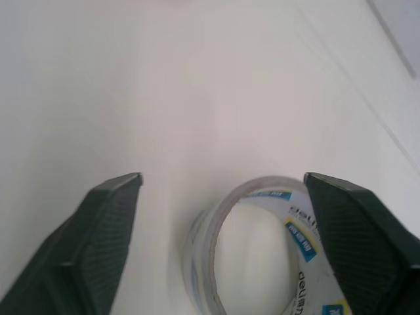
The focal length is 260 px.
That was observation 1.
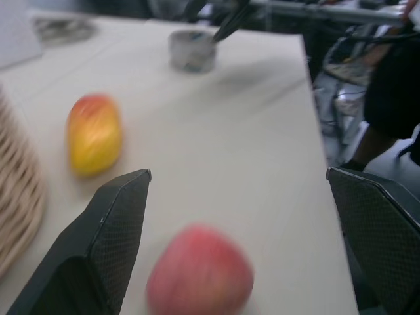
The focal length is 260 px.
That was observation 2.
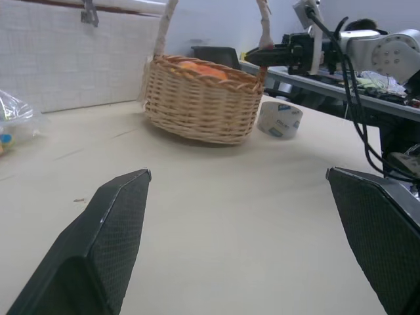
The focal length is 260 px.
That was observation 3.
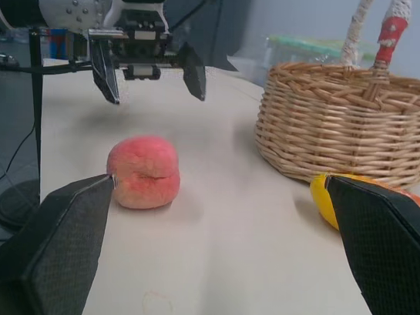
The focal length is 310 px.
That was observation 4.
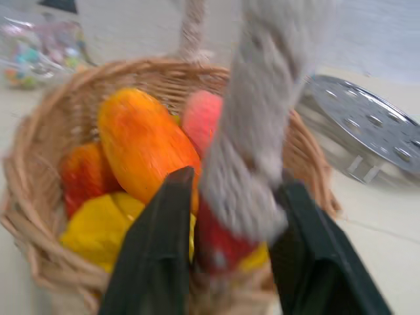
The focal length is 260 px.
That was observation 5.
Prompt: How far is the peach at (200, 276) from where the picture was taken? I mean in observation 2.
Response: Depth: 5.2 inches.

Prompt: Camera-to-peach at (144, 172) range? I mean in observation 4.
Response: Around 9.2 inches.

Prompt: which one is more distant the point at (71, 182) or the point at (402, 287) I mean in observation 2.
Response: I think the point at (71, 182).

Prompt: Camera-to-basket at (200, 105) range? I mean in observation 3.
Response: I'd say 15.0 inches.

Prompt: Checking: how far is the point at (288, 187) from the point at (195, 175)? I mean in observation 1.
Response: approx 2.2 inches

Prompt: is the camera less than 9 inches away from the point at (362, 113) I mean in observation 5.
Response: nope

